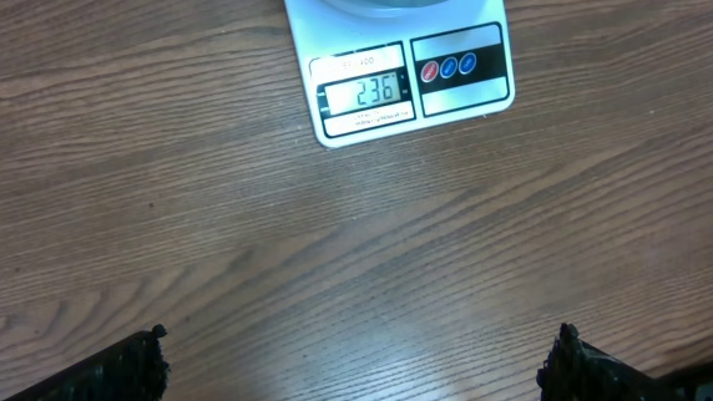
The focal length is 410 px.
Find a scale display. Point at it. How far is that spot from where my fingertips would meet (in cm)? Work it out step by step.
Where the fingertips would meet: at (358, 355), depth ≈ 9.5 cm
Scale display: at (374, 91), depth ≈ 29.2 cm
Ahead = object depth - fingertip depth = 29.2 - 9.5 = 19.7 cm
Right of the fingertips ≈ 1.0 cm
Down from the fingertips ≈ -12.1 cm
Distance = √(ahead² + right² + down²) = √(19.7² + 1.0² + (-12.1)²) = 23.1 cm
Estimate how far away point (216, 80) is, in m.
0.297
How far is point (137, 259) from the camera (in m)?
0.303
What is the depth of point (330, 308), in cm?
32.1
